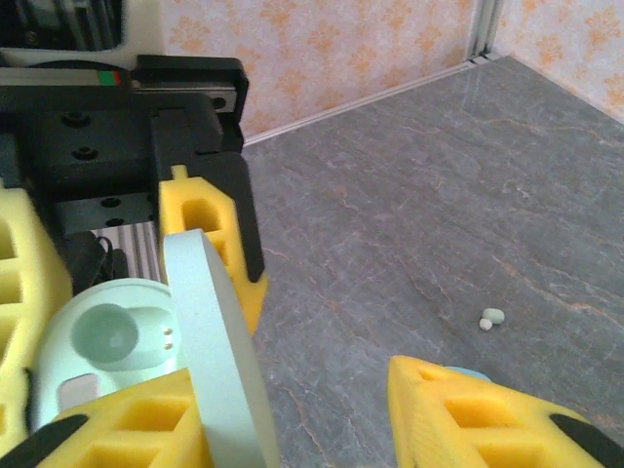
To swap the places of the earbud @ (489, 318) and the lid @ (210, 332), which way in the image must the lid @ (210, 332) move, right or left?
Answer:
right
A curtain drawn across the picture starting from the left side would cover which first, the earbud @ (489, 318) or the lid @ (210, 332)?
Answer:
the lid
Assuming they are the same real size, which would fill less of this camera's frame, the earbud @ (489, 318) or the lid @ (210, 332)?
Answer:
the earbud
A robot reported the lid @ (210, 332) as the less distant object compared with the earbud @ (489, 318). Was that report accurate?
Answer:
yes
